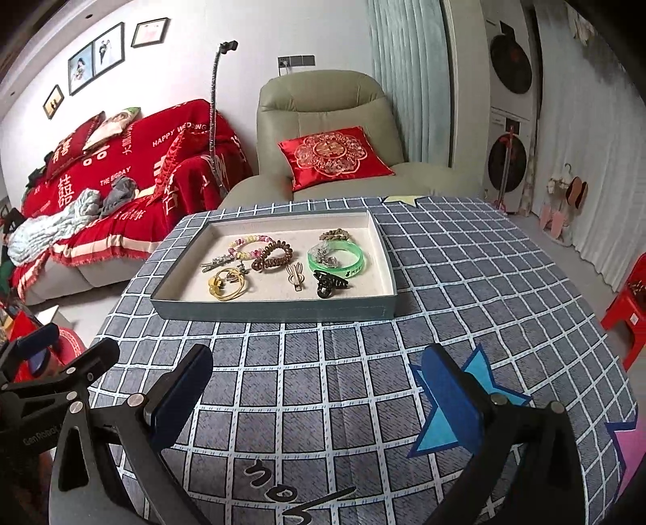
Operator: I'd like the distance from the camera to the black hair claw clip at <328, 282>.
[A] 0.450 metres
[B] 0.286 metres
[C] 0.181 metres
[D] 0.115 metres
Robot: B
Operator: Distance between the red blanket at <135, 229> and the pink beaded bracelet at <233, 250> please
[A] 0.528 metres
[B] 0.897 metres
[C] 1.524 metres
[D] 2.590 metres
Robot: B
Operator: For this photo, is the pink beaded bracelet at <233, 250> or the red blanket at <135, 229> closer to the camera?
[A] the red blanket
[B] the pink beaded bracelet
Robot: B
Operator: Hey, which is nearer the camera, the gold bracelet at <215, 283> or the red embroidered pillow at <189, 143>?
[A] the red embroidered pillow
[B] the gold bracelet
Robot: B
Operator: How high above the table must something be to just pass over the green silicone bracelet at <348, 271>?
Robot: 0.016 metres
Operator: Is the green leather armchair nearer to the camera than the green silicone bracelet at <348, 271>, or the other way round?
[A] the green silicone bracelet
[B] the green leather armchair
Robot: A
